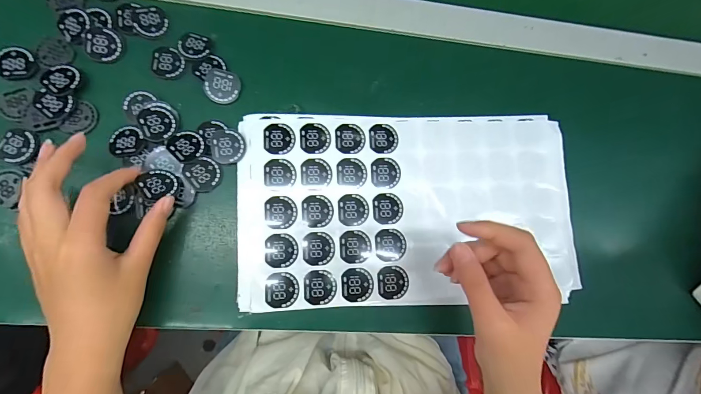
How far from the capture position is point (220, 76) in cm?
30.9

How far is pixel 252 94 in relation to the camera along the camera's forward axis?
0.32 meters

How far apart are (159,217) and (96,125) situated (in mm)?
116

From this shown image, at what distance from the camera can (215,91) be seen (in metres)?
0.31

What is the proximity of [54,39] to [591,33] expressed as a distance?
589mm

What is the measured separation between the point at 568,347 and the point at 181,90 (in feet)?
2.11

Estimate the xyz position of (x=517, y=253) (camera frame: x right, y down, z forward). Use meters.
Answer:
(0.110, 0.037, 0.221)

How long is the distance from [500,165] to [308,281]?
22.0cm

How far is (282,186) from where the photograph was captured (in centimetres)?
30.3

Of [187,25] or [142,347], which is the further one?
[142,347]

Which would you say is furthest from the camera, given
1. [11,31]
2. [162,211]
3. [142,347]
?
[142,347]

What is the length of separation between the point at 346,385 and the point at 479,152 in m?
0.26

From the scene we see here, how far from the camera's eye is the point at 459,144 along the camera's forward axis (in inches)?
13.19

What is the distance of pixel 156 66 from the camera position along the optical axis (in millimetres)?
305

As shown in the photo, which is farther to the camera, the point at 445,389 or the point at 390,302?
the point at 445,389

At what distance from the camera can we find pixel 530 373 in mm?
232

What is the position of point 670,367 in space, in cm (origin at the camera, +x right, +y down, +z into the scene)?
(41.8, 22.4, 43.6)

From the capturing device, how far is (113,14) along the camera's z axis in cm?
30.6

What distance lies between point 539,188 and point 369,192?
0.17m

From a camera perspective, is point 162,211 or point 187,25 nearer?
point 162,211

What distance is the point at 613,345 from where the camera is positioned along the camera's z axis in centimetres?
48.0

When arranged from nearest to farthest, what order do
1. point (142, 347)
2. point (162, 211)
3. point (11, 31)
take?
point (162, 211), point (11, 31), point (142, 347)

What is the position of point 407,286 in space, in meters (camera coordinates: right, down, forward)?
(0.052, 0.082, 0.305)
